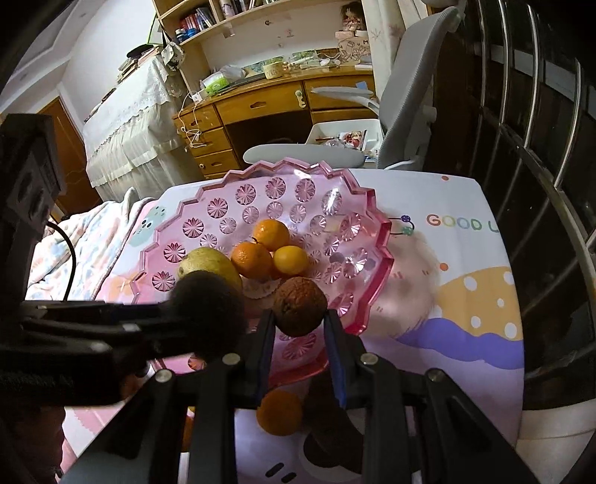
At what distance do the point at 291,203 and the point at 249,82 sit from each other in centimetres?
116.4

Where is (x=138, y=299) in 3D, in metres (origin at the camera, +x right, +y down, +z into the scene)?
(-0.174, 0.046, 0.199)

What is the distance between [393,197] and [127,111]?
1843 millimetres

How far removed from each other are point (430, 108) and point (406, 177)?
320mm

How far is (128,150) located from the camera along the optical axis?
1.175 m

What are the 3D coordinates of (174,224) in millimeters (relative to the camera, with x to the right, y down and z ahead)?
(-167, -43, 272)

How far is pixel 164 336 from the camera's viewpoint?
0.082 m

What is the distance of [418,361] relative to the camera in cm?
16.7

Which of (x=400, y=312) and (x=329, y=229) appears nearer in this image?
(x=400, y=312)

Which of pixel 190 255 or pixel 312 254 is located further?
pixel 312 254

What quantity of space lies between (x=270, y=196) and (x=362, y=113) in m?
0.837

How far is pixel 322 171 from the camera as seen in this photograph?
25.1cm

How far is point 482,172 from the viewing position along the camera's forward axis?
17.12 inches

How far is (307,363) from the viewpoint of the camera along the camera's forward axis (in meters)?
0.131

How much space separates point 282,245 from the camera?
25.1cm

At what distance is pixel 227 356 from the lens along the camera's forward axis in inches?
3.09

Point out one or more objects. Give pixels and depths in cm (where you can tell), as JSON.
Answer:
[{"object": "pink glass fruit bowl", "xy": [373, 238]}, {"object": "grey chair", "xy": [406, 93], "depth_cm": 27.8}, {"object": "yellow pear", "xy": [201, 264]}, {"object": "dark avocado", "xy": [209, 313], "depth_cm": 10.8}, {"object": "brown wrinkled fruit", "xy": [300, 305], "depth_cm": 11.4}]

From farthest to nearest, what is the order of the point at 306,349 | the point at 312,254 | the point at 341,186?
the point at 312,254
the point at 341,186
the point at 306,349
